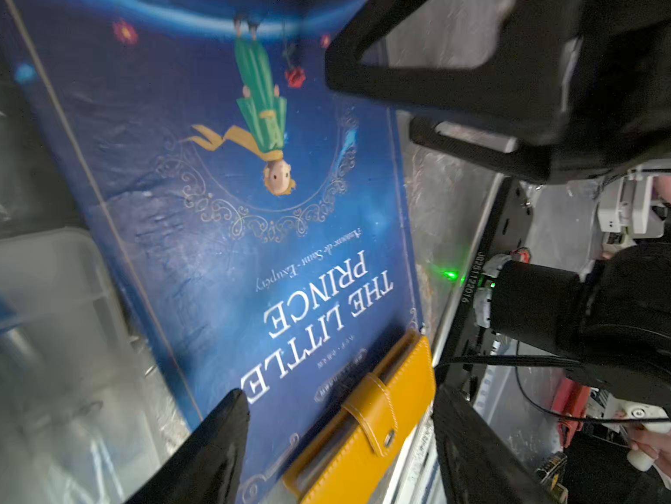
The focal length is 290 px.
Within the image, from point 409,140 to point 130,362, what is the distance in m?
0.172

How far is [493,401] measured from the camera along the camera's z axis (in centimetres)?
31.8

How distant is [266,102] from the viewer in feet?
0.378

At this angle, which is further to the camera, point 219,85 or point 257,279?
point 257,279

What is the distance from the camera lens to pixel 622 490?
0.726 meters

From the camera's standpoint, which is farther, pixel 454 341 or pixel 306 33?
pixel 454 341

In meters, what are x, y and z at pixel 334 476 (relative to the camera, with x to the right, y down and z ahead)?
(0.000, 0.103, 0.148)

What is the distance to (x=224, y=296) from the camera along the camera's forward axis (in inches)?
4.63

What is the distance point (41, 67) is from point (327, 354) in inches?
5.71

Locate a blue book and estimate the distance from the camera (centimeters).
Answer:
[218, 196], 11.0 centimeters

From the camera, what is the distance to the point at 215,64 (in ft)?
0.335

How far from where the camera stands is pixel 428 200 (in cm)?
20.1

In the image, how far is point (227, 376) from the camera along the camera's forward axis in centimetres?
12.4

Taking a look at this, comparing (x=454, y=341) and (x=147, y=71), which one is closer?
(x=147, y=71)

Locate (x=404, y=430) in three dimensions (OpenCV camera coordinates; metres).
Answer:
(0.043, 0.103, 0.182)

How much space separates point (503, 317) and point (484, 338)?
0.049 metres

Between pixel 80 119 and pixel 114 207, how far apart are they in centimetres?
2.4

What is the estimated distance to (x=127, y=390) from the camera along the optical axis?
10.9 cm
